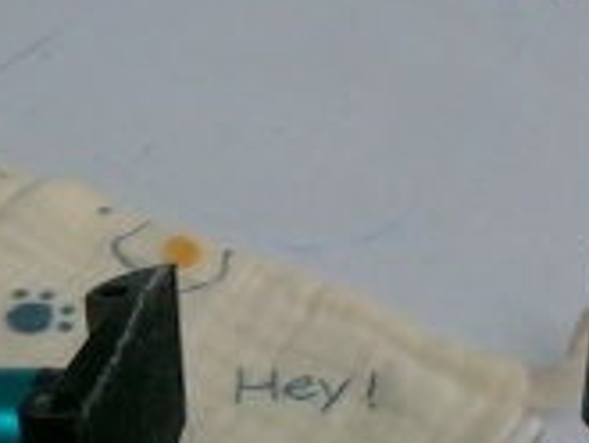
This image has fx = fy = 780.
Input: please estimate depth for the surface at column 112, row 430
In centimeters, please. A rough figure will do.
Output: roughly 8 centimeters
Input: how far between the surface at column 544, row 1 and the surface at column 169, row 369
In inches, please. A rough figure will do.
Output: roughly 11 inches
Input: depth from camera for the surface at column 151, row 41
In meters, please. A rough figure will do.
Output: roughly 0.27 meters
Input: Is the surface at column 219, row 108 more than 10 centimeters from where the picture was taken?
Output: yes
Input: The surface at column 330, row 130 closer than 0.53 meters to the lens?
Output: yes
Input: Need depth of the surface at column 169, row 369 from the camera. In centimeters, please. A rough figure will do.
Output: roughly 11 centimeters
